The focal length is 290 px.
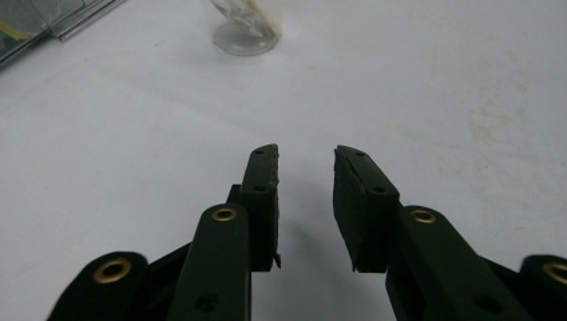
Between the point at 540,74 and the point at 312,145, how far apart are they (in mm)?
157

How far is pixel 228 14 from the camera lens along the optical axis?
181mm

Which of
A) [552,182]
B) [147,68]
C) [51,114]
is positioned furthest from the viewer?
[147,68]

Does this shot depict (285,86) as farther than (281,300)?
Yes

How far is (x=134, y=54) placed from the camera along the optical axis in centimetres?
19.6

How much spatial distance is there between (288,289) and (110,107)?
0.143m

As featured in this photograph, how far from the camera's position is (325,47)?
0.199 m

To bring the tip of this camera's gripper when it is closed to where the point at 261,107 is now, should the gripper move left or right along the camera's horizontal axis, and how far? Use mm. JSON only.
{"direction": "left", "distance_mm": 21}

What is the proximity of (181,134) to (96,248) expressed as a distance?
0.067m

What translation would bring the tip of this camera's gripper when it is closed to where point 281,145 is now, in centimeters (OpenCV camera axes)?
(-1.0, -1.5, 4.2)

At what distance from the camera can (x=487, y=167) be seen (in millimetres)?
145

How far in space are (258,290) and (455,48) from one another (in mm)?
198

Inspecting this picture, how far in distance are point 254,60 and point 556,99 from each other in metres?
0.183

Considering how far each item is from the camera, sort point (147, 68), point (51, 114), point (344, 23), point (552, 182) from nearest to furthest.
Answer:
point (552, 182) → point (51, 114) → point (147, 68) → point (344, 23)

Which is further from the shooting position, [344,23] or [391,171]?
[344,23]

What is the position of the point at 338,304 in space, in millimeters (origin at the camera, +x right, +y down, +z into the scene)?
(22, 56, 112)

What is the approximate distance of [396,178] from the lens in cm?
14.2

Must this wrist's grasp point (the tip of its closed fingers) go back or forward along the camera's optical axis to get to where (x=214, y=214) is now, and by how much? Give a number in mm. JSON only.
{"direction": "back", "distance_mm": 46}

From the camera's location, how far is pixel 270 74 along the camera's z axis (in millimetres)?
184

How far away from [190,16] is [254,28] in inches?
2.60

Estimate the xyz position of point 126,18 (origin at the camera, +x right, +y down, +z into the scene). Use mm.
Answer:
(-119, -108, 220)

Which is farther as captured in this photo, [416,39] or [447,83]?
[416,39]

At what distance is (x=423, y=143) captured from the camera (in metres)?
0.153

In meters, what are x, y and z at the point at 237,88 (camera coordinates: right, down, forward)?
(-0.028, -0.043, 0.177)

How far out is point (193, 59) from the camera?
0.193m

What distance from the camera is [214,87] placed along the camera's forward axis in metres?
0.178

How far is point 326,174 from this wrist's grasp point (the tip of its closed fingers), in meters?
0.034
